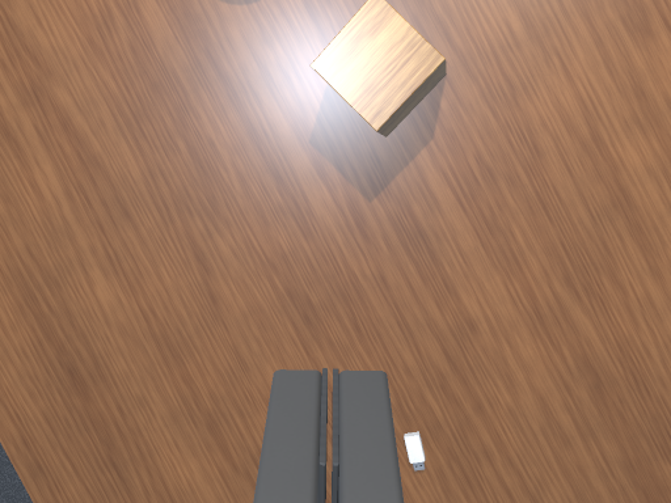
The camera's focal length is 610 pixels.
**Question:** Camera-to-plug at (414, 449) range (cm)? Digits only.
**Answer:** 44.8

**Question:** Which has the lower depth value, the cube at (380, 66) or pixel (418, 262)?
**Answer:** cube at (380, 66)

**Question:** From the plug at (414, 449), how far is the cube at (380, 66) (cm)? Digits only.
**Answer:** 27.3

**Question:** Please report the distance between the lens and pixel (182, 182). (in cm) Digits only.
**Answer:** 46.3

